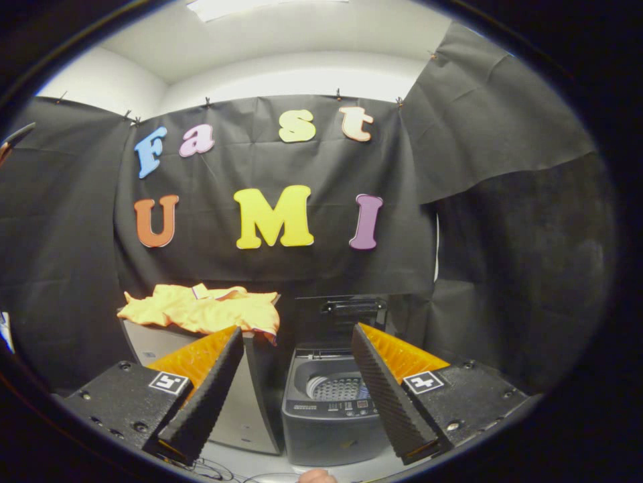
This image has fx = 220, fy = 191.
Give me the depth of the pale grey box-shaped cabinet at (241,396).

344 millimetres

The crumpled orange cloth garment at (204,310) is how far from the silvery perforated drum at (338,388)?

401 millimetres

Say how far the spot at (457,351) is from the spot at (224,194).

1346 millimetres

does the spot at (315,87) sit closer to the lens than the crumpled orange cloth garment at (204,310) does

no

Is the distance from the camera to the silvery perforated drum at (338,388) smaller than the distance from the camera to the spot at (359,157)?

yes

Which is the far one, the spot at (340,378) or the spot at (389,312)?

the spot at (389,312)

Let me know the depth of the spot at (213,300).

483 millimetres

